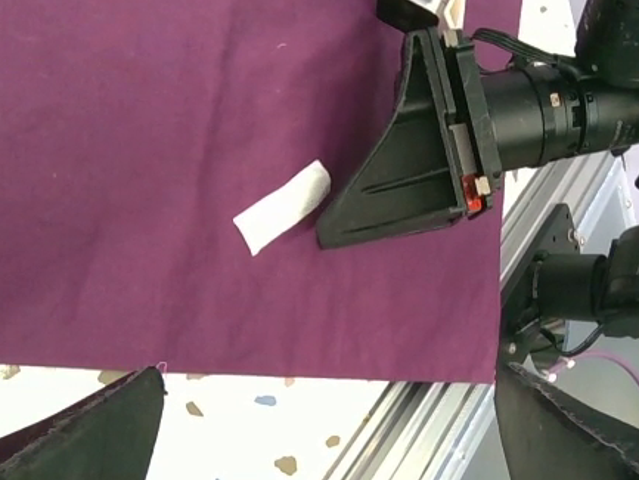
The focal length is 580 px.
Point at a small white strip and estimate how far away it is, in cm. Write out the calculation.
Position in the image: (281, 211)
Edges: (274, 191), (297, 223)
Size in pixels = sqrt((297 - 274)**2 + (223 - 191)**2) = 39 px
Physical size ~ 2.3 cm
Distance from the camera = focal length * physical size / size in pixels = 580 * 2.3 / 39 = 34.2 cm
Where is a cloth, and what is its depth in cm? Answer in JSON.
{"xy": [101, 86], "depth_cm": 24.7}
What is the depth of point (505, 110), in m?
0.31
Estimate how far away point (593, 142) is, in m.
0.33
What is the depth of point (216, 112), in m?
0.29
